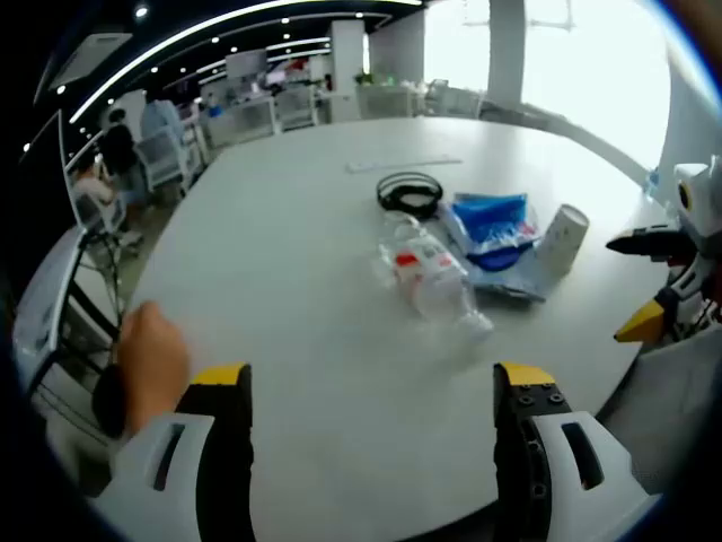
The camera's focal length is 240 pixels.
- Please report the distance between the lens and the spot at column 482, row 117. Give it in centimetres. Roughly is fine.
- 215 centimetres.
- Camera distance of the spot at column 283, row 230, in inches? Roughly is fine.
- 14 inches.
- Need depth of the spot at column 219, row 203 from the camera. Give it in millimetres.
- 436 millimetres.
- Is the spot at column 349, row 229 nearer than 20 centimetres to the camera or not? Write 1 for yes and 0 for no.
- 0
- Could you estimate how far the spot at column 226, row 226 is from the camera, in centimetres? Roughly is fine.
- 37 centimetres.
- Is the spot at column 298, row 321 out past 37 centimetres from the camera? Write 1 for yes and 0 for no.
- 0
